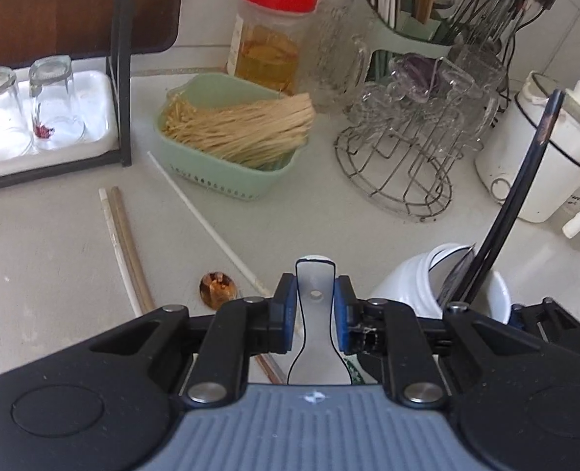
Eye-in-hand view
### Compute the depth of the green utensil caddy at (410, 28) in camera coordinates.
The camera is 18.3 inches from the green utensil caddy at (410, 28).

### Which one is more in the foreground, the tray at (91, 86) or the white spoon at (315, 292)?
The white spoon, it seems.

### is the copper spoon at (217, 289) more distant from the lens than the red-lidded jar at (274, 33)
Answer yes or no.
No.

